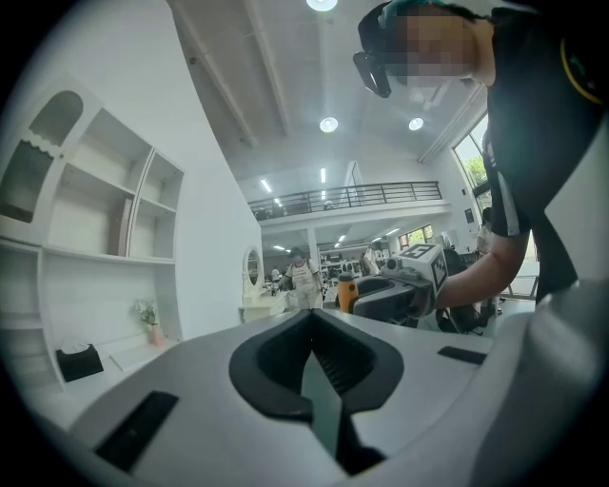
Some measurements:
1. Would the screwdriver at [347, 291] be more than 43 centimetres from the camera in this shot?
No
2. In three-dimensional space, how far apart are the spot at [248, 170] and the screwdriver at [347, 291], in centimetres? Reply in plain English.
That's roughly 650 centimetres.
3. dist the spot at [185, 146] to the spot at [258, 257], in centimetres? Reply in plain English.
Estimated: 218 centimetres.
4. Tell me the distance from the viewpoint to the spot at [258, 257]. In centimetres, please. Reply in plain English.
Approximately 277 centimetres.
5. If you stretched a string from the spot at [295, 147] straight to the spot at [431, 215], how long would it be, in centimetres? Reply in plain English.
They're about 623 centimetres apart.
